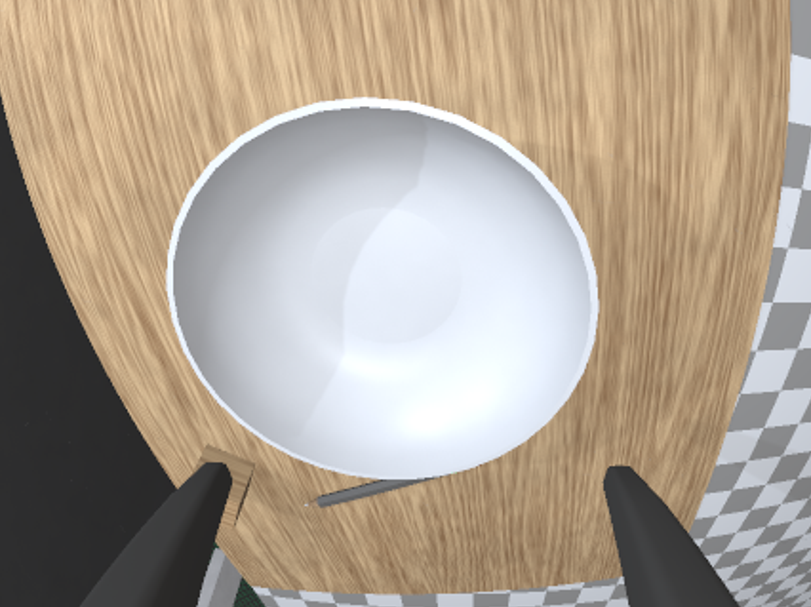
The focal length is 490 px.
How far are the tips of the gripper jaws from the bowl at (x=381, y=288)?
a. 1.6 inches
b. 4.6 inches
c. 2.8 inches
b.
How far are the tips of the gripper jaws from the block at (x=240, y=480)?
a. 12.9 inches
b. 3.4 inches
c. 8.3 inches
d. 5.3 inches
c.
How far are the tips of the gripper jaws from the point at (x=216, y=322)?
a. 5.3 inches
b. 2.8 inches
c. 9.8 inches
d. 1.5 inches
a.
